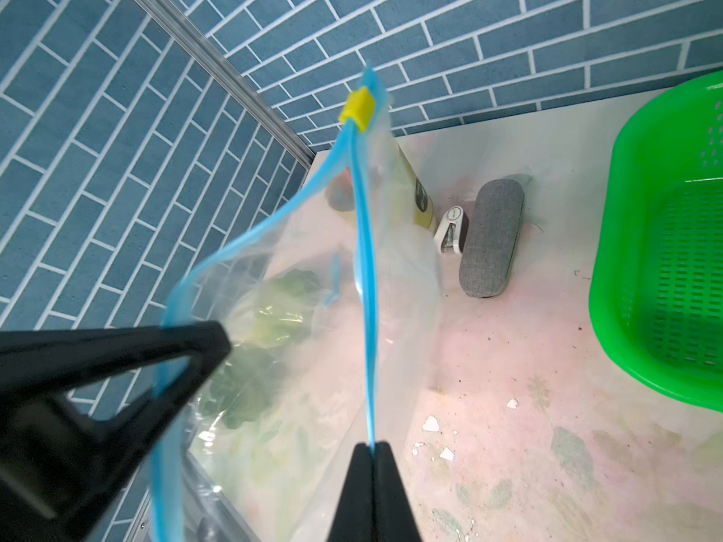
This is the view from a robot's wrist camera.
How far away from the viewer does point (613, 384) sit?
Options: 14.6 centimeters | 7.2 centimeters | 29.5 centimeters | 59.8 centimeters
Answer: 29.5 centimeters
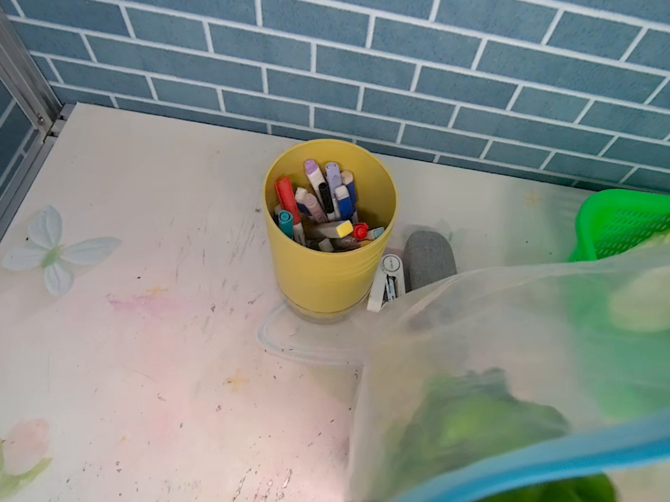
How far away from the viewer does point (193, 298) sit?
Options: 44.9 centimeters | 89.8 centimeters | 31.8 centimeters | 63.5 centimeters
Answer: 44.9 centimeters
